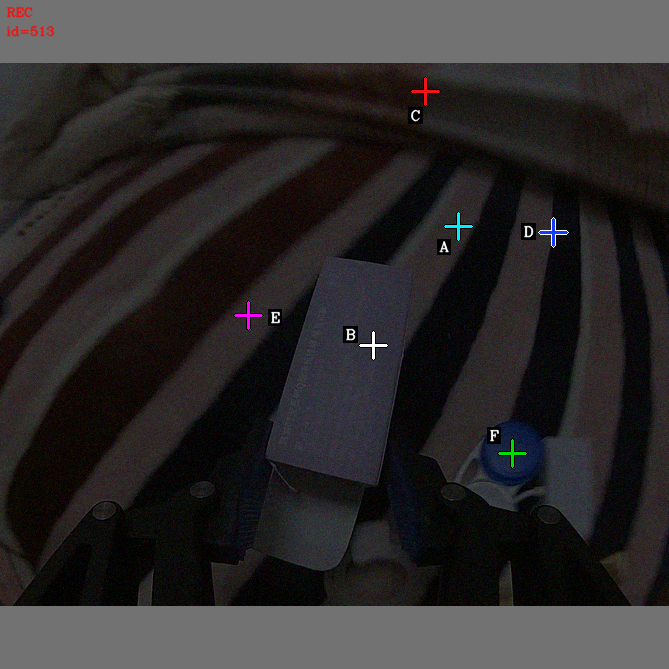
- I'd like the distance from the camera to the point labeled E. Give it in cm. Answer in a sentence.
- From the lens, the point labeled E is about 20 cm away.
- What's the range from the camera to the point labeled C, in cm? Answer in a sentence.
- The point labeled C has a depth from the camera of 27 cm.
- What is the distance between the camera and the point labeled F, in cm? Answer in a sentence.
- The distance between the lens and the point labeled F is 13 cm.
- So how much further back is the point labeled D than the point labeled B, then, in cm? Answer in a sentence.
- Relative to the point labeled B, the point labeled D is further back by 13 cm.
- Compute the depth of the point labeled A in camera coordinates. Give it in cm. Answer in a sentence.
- Along the camera's viewing axis, the point labeled A is 24 cm out.
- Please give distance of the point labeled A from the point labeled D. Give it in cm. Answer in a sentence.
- In the real scene, the point labeled A and the point labeled D are separated by 10 cm, point to point.
